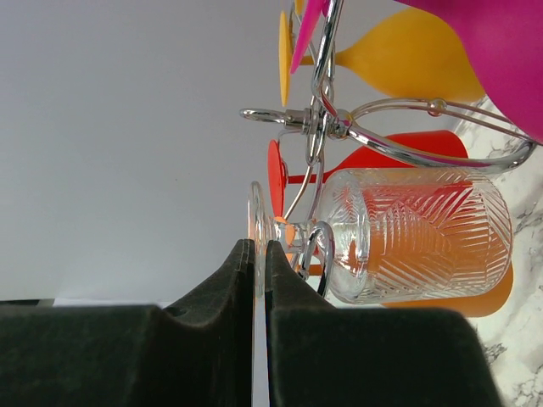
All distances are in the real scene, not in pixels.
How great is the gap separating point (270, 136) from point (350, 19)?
221mm

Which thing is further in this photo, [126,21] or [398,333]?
[126,21]

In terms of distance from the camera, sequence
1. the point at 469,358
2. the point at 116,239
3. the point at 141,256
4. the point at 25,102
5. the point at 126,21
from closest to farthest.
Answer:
the point at 469,358, the point at 126,21, the point at 25,102, the point at 116,239, the point at 141,256

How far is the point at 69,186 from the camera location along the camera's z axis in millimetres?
631

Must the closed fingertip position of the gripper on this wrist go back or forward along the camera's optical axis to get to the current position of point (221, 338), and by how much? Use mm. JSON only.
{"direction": "back", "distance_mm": 84}

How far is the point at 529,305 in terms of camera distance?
41.1cm

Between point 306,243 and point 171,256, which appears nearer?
point 306,243

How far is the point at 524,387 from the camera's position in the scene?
41.2cm

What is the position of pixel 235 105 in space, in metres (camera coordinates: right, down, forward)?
(-0.063, -0.163, 0.538)

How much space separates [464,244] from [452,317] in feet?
0.44

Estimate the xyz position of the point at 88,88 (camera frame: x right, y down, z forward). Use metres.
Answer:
(-0.282, -0.178, 0.500)

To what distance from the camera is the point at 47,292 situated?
937 mm

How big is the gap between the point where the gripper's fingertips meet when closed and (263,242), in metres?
0.005

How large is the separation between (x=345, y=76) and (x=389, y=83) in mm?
267

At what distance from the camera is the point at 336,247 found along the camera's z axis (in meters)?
0.16

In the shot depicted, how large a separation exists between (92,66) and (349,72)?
38.2 cm

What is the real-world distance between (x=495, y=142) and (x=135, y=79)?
1.782 ft

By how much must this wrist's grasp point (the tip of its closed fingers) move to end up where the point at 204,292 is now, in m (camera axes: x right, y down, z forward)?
(-0.013, 0.003, -0.061)

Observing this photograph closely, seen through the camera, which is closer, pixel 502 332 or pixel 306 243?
pixel 306 243

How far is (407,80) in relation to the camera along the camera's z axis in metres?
0.26

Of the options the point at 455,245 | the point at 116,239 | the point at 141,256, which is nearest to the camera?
the point at 455,245

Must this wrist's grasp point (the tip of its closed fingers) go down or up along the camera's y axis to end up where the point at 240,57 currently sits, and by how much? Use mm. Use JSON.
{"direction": "up", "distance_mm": 236}

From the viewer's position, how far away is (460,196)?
15.3 cm

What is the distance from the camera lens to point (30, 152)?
1.867 ft

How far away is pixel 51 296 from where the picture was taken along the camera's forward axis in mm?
957

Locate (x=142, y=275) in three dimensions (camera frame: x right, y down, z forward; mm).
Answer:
(-357, 191, 902)

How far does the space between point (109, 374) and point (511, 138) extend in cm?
55.7
